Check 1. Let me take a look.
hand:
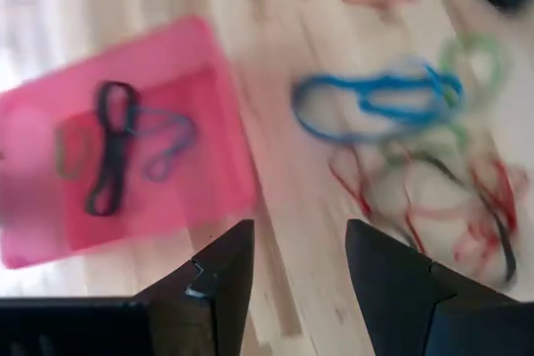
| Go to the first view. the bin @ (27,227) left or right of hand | left |
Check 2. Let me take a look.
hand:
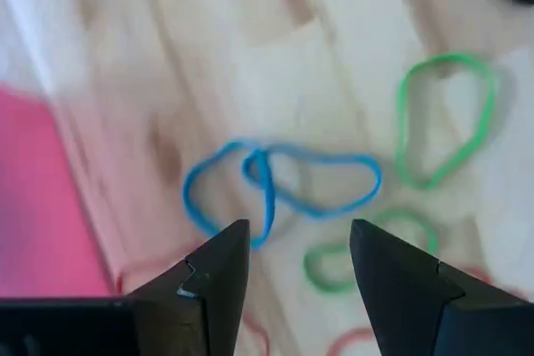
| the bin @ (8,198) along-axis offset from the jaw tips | 50 mm |
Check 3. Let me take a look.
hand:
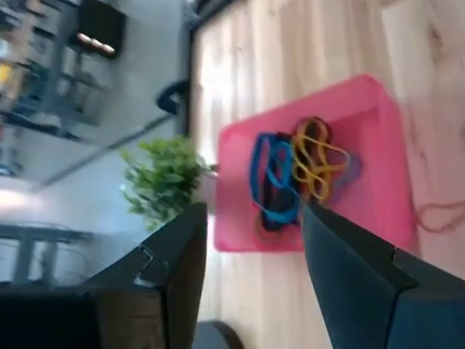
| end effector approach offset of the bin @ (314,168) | 322 mm |
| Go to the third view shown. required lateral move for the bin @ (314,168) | right |
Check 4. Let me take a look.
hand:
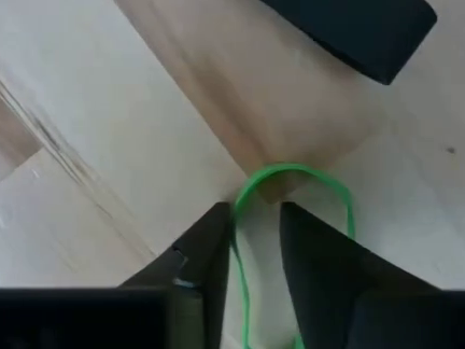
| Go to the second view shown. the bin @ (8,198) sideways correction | left: 146 mm |
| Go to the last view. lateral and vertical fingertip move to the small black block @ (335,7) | right: 14 mm, up: 61 mm |
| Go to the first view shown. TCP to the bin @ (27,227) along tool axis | 196 mm |
